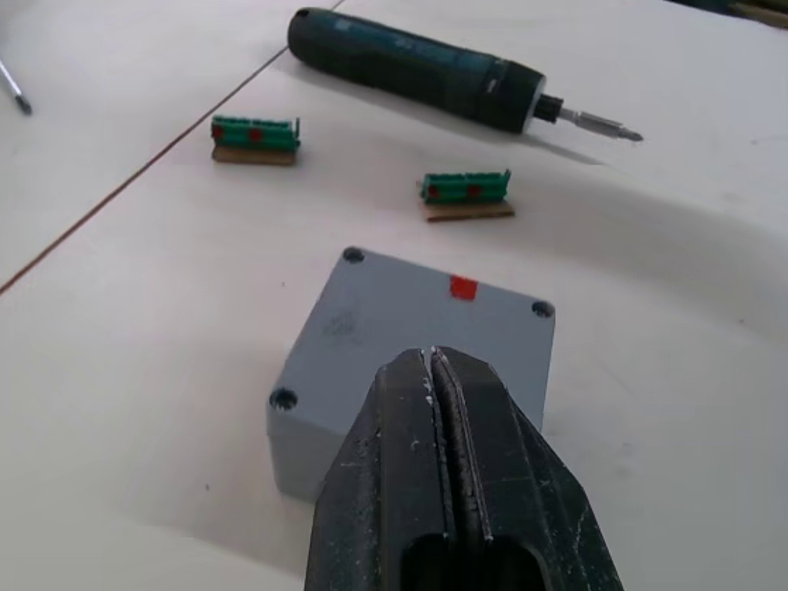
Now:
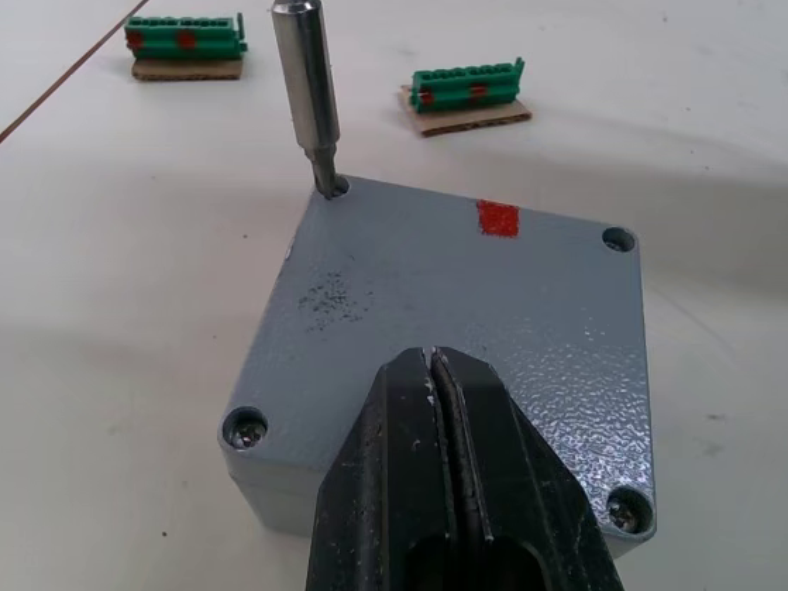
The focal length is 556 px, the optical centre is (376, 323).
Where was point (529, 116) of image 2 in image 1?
[512, 213]
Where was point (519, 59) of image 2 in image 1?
[507, 170]
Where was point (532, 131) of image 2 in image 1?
[513, 225]
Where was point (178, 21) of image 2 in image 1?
[250, 121]
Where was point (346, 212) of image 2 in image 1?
[361, 273]
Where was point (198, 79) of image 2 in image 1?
[260, 164]
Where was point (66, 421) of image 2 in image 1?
[147, 403]
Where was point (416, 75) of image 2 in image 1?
[426, 176]
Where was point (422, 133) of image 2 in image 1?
[427, 219]
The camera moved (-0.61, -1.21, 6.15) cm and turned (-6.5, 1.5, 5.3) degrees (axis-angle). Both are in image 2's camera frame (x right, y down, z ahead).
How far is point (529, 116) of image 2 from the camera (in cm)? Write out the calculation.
Match in image 1: (512, 213)
Lens distortion: small
With the camera's turn undone = (512, 213) rotated by (6.5, -1.5, -5.3) degrees = (487, 135)
Disparity in x = 487 - 529 = -42 px
Pixels from centre = 487 - 376 = 111 px
Depth = (focal length × move right - pixels from centre × move ahead) / disparity = (556 × (-0.61) - 111 × 6.15) / (-42) = (-339.16 - 682.65) / (-42) = -1021.81 / (-42) = 24.3 cm
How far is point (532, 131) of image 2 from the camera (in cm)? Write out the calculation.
Match in image 1: (513, 225)
Lens distortion: small
With the camera's turn undone = (513, 225) rotated by (6.5, -1.5, -5.3) degrees = (489, 147)
Disparity in x = 489 - 532 = -43 px
Pixels from centre = 489 - 376 = 113 px
Depth = (focal length × move right - pixels from centre × move ahead) / disparity = (556 × (-0.61) - 113 × 6.15) / (-43) = (-339.16 - 694.95) / (-43) = -1034.11 / (-43) = 24.0 cm
